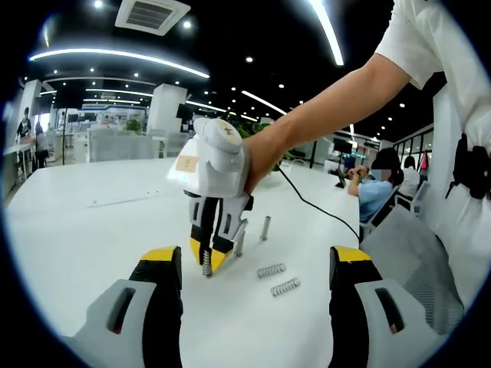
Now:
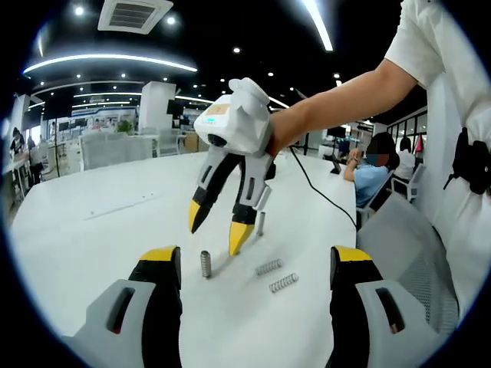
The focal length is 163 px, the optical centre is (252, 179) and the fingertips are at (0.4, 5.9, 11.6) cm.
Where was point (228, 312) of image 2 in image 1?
[228, 311]
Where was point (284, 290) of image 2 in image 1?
[286, 294]
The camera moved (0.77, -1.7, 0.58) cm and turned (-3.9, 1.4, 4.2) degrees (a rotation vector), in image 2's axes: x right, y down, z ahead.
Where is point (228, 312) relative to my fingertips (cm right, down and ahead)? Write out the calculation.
Match in image 1: (228, 311)
Lens distortion: too large to triangulate
Depth ≈ 17.1 cm
Right of the camera ≈ -3.4 cm
Down from the camera ≈ 19.0 cm
From the fingertips = (right, down, depth) - fingertips = (-3.4, 19.0, 17.1) - (0.4, 5.9, 11.6) = (-3.8, 13.1, 5.5) cm
Between the fingers? no
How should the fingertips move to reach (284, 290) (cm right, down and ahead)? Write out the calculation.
Match in image 1: (286, 294)
Lens distortion: noticeable, but triangulation still works here
Without the rotation = (286, 294) rotated by (3.9, -1.4, -4.2) degrees = (288, 275)
Parallax in y = 275 - 290 = -15 px
Pixels from centre = 275 - 179 = 96 px
Depth = (focal length · move down - pixels from centre · move ahead) / parallax = (163 · (-1.7) - 96 · 0.58) / (-15) = (-277.1 - 55.68) / (-15) = -332.78 / (-15) = 22.2 cm
Right of the camera ≈ 5.5 cm
Down from the camera ≈ 18.7 cm
From the fingertips = (right, down, depth) - fingertips = (5.5, 18.7, 22.2) - (0.4, 5.9, 11.6) = (5.1, 12.8, 10.6) cm
Between the fingers? no
